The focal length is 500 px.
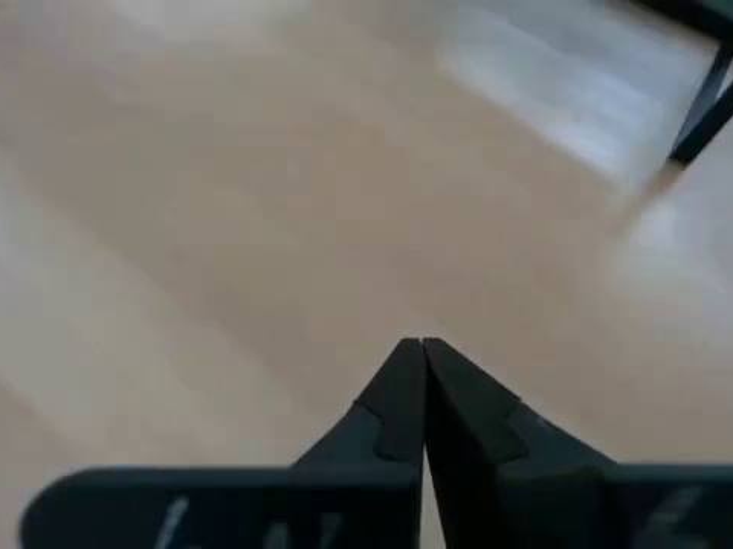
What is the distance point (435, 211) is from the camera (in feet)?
0.669

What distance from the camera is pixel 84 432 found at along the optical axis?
0.425 feet

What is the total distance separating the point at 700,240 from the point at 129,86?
0.880 feet

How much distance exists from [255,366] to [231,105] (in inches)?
5.04

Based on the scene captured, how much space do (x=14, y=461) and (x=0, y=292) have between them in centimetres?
5.3

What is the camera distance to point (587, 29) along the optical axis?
0.346m

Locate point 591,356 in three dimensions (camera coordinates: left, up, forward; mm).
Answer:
(-81, -29, 173)

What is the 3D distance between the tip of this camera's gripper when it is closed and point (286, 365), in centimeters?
5.7

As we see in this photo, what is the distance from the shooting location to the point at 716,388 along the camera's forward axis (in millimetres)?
175

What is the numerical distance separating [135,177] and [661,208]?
23.6cm

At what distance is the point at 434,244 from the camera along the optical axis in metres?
0.192

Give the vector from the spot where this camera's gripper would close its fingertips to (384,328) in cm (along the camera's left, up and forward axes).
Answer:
(0.8, 0.1, 5.6)

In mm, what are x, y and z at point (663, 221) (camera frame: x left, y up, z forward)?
(-141, 25, 229)

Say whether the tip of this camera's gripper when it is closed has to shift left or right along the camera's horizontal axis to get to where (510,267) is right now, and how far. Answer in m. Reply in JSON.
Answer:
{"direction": "right", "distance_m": 0.043}

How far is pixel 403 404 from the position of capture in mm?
72

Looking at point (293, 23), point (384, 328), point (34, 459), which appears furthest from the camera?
point (293, 23)

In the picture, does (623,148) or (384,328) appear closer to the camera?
(384,328)

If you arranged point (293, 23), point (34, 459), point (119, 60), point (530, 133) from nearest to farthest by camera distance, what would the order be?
point (34, 459) → point (119, 60) → point (530, 133) → point (293, 23)

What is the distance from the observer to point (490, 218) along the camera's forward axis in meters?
0.208

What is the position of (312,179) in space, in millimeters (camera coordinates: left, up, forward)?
(22, 39, 202)

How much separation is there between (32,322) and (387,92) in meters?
0.185

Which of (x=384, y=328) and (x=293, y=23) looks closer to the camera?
(x=384, y=328)

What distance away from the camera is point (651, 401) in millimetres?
166

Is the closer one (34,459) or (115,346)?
(34,459)

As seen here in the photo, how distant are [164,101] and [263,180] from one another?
0.062 metres

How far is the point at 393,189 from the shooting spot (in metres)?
0.207

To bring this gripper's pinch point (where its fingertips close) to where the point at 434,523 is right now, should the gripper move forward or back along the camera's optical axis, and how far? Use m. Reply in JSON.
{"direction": "forward", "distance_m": 0.022}
